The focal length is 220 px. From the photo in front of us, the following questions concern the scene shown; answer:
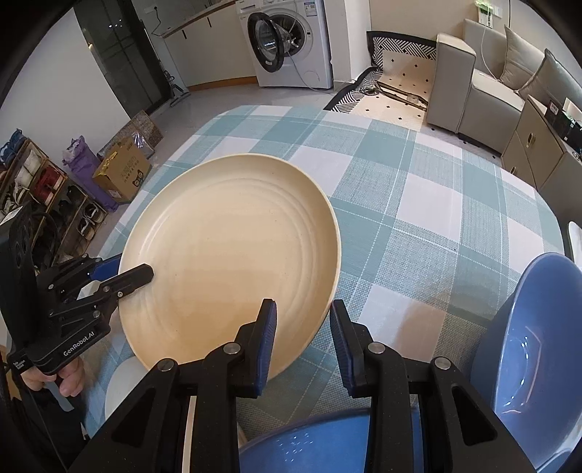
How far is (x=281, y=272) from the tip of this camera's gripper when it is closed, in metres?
0.044

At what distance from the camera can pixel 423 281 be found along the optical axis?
18.5cm

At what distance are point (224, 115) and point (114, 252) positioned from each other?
0.344 meters

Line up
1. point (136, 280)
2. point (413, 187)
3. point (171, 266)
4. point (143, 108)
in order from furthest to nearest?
1. point (143, 108)
2. point (413, 187)
3. point (171, 266)
4. point (136, 280)

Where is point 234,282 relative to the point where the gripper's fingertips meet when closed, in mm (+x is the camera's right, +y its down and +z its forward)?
(-53, -12, 38)

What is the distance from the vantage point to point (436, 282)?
181 mm

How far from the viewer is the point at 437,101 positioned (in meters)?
0.774

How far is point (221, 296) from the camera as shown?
0.164 metres

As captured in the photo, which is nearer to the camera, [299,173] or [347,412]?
[347,412]

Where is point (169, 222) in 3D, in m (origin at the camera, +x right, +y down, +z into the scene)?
(-0.130, -0.029, 0.191)

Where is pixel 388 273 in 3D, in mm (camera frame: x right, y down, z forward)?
(80, 20, 194)

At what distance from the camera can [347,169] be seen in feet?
0.849

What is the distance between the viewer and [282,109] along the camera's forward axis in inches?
13.96

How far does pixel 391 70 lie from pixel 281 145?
70.27 inches

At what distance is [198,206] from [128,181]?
51.11 inches

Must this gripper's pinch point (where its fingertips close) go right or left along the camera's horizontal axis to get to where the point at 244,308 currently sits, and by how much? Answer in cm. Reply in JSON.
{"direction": "left", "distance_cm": 4.3}

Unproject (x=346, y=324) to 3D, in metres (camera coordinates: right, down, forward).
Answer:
(0.021, 0.033, 0.097)

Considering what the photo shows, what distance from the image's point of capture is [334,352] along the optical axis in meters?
0.172

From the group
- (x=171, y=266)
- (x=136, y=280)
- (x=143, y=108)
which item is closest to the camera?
(x=136, y=280)

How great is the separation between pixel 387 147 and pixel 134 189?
1424 mm

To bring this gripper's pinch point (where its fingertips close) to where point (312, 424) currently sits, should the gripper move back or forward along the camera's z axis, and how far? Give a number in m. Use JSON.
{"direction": "back", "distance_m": 0.050}

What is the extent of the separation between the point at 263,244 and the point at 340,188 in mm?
122

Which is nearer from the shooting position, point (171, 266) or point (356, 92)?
point (171, 266)

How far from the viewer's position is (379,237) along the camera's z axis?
21.1cm

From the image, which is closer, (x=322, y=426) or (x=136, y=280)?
(x=322, y=426)

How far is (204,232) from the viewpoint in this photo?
7.38 inches

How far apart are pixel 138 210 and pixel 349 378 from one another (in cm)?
39.0
